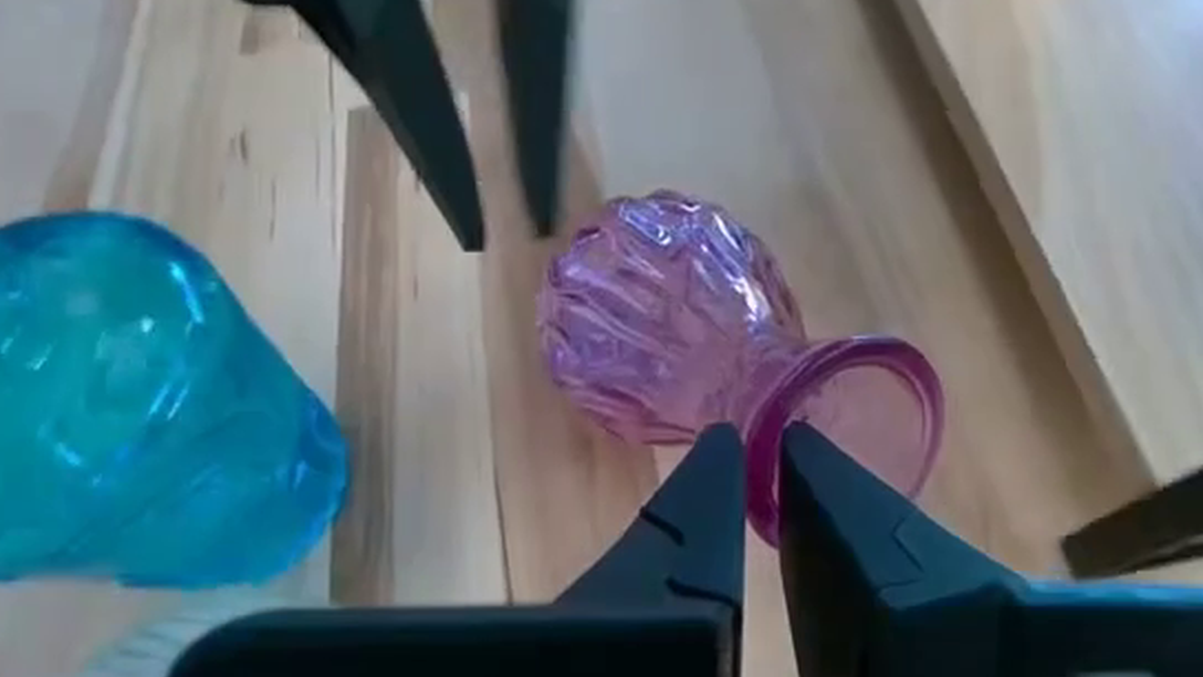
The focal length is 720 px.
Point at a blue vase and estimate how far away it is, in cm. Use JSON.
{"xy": [158, 456], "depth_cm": 12.4}
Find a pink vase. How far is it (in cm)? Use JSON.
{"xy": [680, 352], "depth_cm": 13.7}
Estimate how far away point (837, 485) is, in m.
0.08
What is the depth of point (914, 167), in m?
0.24
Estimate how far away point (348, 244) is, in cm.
23.4
